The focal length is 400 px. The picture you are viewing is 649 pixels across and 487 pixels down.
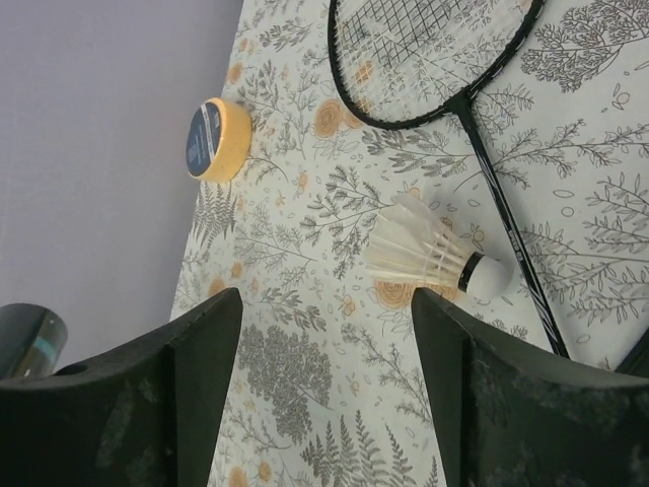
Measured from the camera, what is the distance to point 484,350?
8.6cm

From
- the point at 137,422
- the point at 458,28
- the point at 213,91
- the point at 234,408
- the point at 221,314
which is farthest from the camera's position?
the point at 213,91

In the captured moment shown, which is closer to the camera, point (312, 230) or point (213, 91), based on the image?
point (312, 230)

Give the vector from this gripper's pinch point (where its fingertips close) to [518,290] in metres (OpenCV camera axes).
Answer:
(0.120, 0.007, 0.097)

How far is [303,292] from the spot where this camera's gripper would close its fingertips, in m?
0.242

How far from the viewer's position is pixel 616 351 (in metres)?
0.207

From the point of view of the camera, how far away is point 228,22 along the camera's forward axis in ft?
1.934

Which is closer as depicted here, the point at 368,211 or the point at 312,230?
the point at 368,211

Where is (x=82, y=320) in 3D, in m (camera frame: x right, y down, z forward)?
(-0.361, 0.106, 0.578)

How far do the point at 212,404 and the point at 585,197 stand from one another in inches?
8.84

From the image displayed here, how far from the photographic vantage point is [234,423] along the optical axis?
450mm

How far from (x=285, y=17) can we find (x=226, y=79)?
134 mm

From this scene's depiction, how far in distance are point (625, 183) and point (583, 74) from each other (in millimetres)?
71

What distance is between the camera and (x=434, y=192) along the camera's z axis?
29.6 cm

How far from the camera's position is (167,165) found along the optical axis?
1.944 feet

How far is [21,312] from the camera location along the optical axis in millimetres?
347

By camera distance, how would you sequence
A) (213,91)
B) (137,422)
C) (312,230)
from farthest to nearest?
(213,91) → (312,230) → (137,422)

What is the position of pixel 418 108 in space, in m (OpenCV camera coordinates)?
(0.072, -0.111, 0.316)

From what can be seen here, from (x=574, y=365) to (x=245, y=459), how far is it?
43.1cm

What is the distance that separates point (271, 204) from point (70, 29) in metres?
0.330

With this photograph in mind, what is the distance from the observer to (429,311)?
0.126 m

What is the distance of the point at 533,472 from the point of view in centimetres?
6.7

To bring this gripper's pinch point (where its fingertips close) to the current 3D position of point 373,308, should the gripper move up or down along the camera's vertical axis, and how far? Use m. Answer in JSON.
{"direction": "down", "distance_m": 0.031}

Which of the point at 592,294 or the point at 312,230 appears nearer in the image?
the point at 592,294

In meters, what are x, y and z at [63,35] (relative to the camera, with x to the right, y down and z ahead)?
(-0.319, -0.256, 0.472)

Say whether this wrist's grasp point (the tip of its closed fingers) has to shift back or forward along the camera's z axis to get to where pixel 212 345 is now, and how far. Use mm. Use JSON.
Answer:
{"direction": "back", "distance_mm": 34}

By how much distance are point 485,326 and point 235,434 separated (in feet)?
1.376
